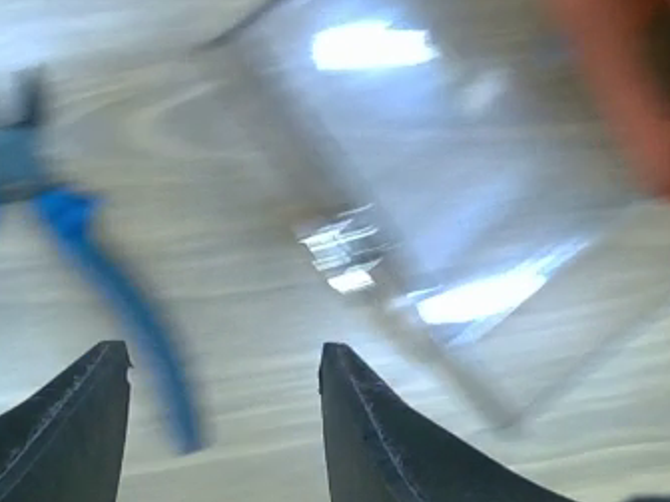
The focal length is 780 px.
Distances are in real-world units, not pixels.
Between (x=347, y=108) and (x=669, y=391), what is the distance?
0.198m

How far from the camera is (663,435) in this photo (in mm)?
367

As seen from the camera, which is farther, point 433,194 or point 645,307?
point 645,307

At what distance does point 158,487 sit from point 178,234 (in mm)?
100

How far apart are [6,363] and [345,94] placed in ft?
0.521

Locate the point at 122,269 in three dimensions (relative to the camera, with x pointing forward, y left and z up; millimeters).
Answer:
(279, 77, -7)

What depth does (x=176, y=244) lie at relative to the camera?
28.3 cm

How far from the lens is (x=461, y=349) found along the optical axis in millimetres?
328

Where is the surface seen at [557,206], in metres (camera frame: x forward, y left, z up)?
(0.328, -0.090, 0.018)

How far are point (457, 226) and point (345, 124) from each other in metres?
0.062

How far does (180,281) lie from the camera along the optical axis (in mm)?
287

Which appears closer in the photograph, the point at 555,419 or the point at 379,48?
the point at 379,48

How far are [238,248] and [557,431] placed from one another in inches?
6.51

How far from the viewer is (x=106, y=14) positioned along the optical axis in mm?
262

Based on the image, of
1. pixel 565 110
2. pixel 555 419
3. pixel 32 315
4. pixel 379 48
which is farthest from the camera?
pixel 555 419

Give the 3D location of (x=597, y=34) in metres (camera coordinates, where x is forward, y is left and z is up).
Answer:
(0.313, -0.101, 0.084)

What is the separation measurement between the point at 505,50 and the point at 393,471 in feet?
0.828

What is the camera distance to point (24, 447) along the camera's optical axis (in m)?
0.088

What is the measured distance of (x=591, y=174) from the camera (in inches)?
13.01

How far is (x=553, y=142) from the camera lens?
0.322 meters

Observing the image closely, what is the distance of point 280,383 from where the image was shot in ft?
1.004

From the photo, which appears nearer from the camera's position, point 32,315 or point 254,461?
point 32,315

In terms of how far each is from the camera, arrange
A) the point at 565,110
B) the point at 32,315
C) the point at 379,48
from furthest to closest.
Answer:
1. the point at 565,110
2. the point at 379,48
3. the point at 32,315
